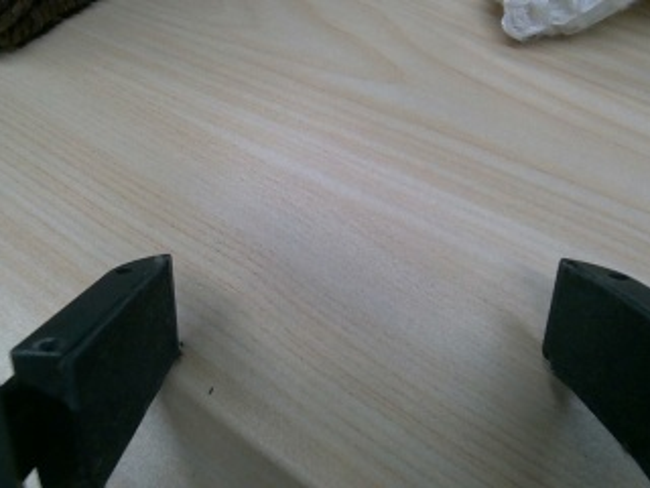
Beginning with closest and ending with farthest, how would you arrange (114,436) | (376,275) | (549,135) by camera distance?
(114,436), (376,275), (549,135)

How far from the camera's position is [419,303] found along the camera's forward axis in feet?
0.349

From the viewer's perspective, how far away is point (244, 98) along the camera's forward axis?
5.44 inches

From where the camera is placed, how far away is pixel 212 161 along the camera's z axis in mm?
126

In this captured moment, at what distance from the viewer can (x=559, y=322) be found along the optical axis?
84mm

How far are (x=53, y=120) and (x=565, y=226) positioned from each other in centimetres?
15.1

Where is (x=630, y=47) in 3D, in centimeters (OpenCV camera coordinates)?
(10.5, -6.8, 15.3)

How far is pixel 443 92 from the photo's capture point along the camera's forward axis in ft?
0.463

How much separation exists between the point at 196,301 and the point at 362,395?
0.146 feet

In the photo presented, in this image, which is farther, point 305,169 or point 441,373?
point 305,169

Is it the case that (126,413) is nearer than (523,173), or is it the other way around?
(126,413)

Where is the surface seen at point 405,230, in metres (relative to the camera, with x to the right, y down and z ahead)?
(0.021, -0.003, 0.116)

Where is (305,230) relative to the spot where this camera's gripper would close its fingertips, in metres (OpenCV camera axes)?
(-0.012, -0.010, 0.003)

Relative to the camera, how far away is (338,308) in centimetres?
10.5

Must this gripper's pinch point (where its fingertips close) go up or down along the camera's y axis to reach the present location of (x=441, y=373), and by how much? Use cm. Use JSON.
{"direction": "down", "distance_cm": 2.2}

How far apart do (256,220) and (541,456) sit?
0.084 meters

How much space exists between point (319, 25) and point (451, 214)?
0.087 meters

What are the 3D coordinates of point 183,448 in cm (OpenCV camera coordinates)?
(-2.9, 4.2, 9.0)

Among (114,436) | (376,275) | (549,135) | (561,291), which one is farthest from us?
(549,135)

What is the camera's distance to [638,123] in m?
0.136

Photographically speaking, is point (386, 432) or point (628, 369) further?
point (386, 432)

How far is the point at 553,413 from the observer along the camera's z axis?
0.311ft

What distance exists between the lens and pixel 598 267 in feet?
0.265

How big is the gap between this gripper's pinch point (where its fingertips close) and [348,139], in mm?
42

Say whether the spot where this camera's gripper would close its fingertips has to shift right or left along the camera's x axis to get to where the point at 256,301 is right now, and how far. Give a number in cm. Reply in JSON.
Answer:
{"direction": "left", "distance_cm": 2.3}

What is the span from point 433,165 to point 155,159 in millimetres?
80

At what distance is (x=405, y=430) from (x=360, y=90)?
3.95 inches
